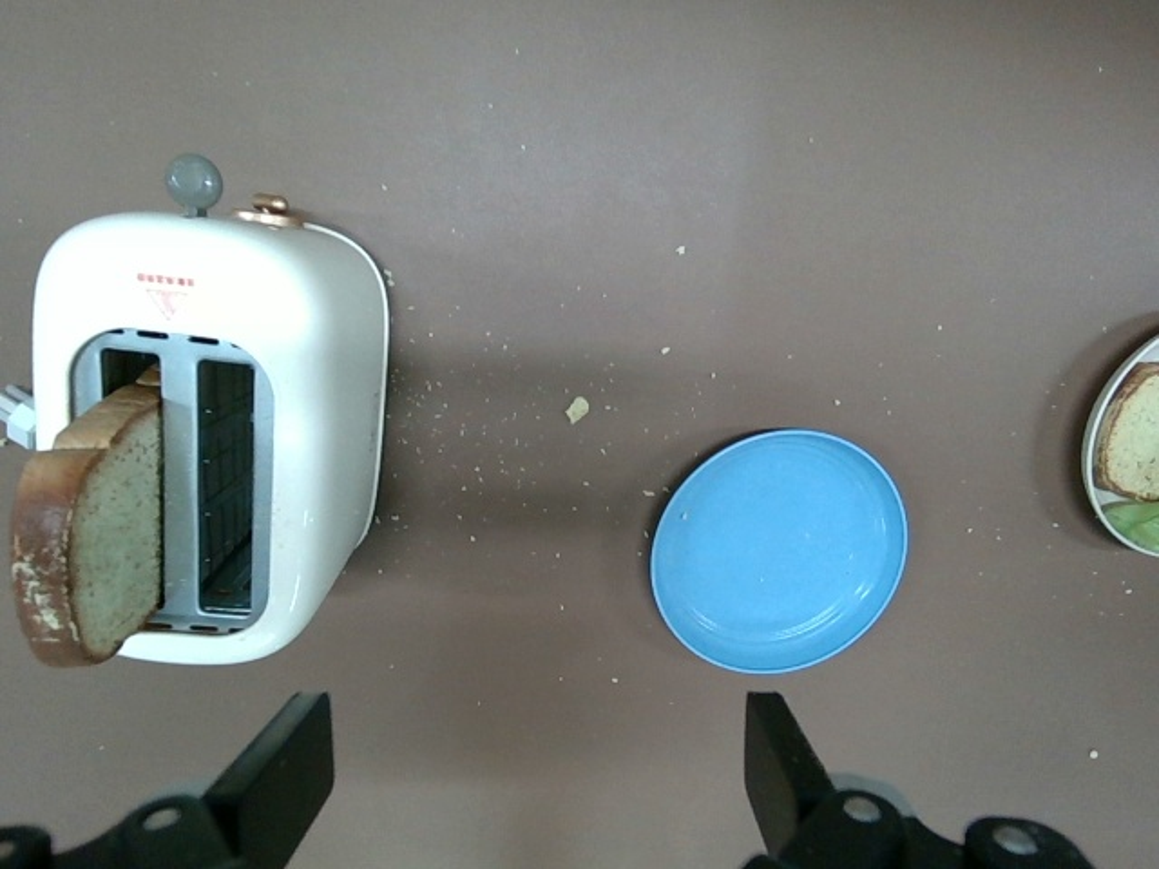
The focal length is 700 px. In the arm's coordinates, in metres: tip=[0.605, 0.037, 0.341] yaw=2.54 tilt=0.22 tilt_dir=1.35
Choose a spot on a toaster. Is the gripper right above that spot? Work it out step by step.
Toaster: at (310, 362)
Where the gripper would land: (529, 391)
Error right in the picture ≈ -0.101 m
Error up in the picture ≈ 0.050 m
Picture right, in the arm's axes = (cos(yaw), sin(yaw)) = (cos(2.54), sin(2.54)) = (-0.824, 0.566)
Picture up, in the arm's axes = (-sin(yaw), cos(yaw)) = (-0.566, -0.824)
Move = error right * picture right + error up * picture up = -0.101 * (-0.824, 0.566) + 0.050 * (-0.566, -0.824) = (0.055, -0.098) m
Goal = tip + move = (0.605, 0.037) + (0.055, -0.098) = (0.660, -0.061) m
Distance to move = sqrt(0.055^2 + (-0.098)^2) = 0.112 m
Lined up (within 0.02 m)? 0.112 >= 0.02, so no
